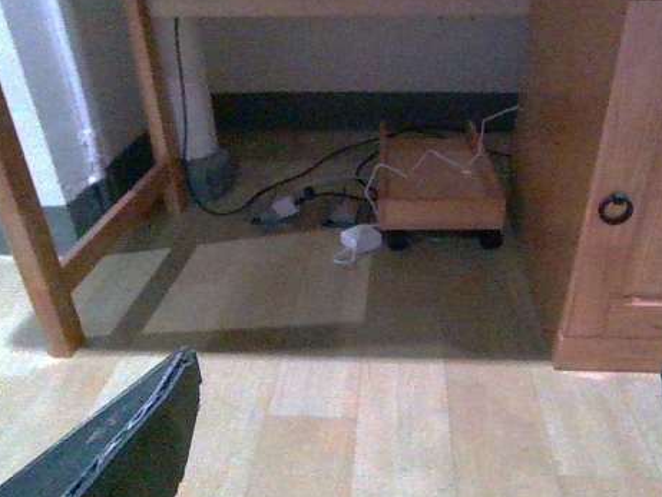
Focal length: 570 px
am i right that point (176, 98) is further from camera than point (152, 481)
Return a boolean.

True

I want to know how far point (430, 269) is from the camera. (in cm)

Roughly 109.2 centimeters from the viewpoint.

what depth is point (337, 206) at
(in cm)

Depth: 133.9 centimeters.

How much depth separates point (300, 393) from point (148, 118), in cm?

Depth difference is 39.9 centimeters.

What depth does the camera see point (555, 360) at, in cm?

Approximately 83.6 centimeters.

